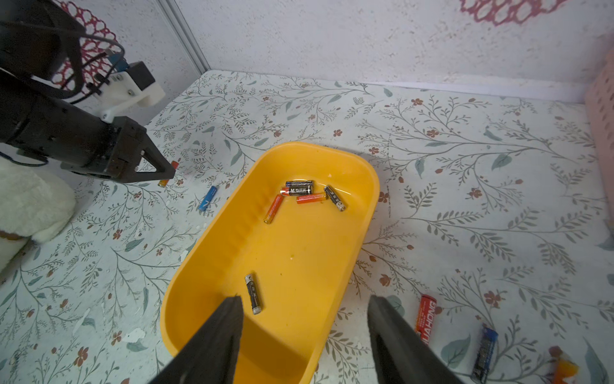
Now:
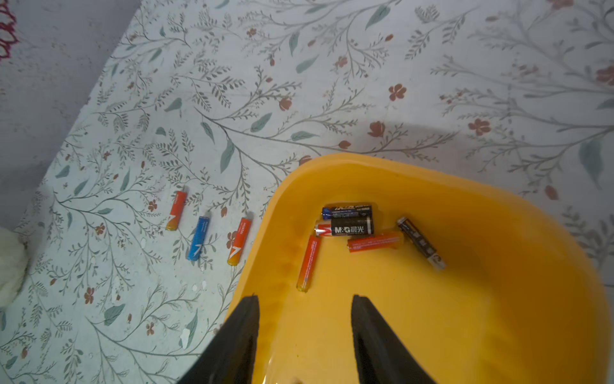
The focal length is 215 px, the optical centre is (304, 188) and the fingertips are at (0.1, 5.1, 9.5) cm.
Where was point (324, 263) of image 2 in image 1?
[282, 210]
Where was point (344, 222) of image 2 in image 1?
[296, 186]
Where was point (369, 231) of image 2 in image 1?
[308, 191]
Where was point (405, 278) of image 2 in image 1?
[324, 216]
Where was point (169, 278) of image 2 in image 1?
[181, 222]
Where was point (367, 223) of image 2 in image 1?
[308, 187]
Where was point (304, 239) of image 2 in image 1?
[273, 196]
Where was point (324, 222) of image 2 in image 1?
[285, 187]
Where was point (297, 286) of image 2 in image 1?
[264, 221]
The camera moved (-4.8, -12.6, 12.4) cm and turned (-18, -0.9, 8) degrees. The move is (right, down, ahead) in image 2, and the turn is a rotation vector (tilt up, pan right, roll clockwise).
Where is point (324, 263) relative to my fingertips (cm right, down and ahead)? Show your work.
Match in image 1: (282, 210)
Lens distortion: small
Corrected for the turn = (282, 210) rotated by (18, 0.9, -8) degrees = (284, 145)
Disparity in y = 145 - 263 = -118 px
Pixels from centre = 145 - 188 = -43 px
Depth = (focal length × move down - pixels from centre × move ahead) / disparity = (215 × (-12.6) - (-43) × 12.4) / (-118) = (-2709 - (-533.2)) / (-118) = -2175.8 / (-118) = 18.4 cm
Right of the camera ≈ 1.7 cm
Down from the camera ≈ 6.1 cm
Offset = (right, down, depth) - fingertips = (1.7, 6.1, 18.4) - (0.1, 5.1, 9.5) = (1.6, 1.0, 8.9) cm
If I closed now, would that point be between the fingertips? no
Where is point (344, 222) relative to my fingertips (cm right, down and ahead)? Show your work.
Match in image 1: (296, 186)
Lens distortion: small
Corrected for the turn = (296, 186) rotated by (18, 0.9, -8) degrees = (294, 117)
Disparity in y = 117 - 222 = -105 px
Pixels from centre = 117 - 188 = -71 px
Depth = (focal length × move down - pixels from centre × move ahead) / disparity = (215 × (-12.6) - (-71) × 12.4) / (-105) = (-2709 - (-880.4)) / (-105) = -1828.6 / (-105) = 17.4 cm
Right of the camera ≈ 3.3 cm
Down from the camera ≈ 2.6 cm
Offset = (right, down, depth) - fingertips = (3.3, 2.6, 17.4) - (0.1, 5.1, 9.5) = (3.2, -2.5, 7.9) cm
If I closed now, would that point be between the fingertips? no
